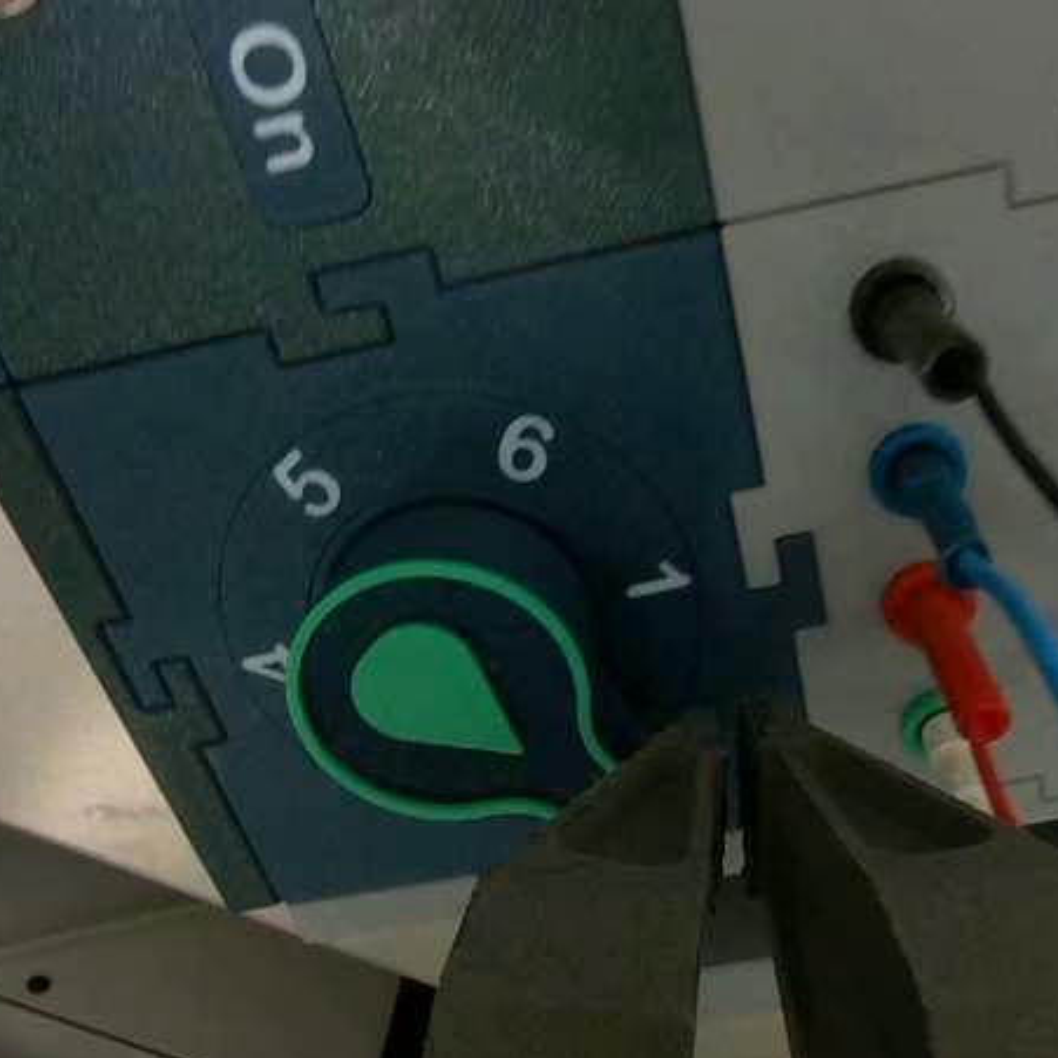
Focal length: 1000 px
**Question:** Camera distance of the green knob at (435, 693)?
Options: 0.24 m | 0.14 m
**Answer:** 0.14 m

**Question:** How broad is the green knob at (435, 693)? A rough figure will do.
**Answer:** 0.02 m

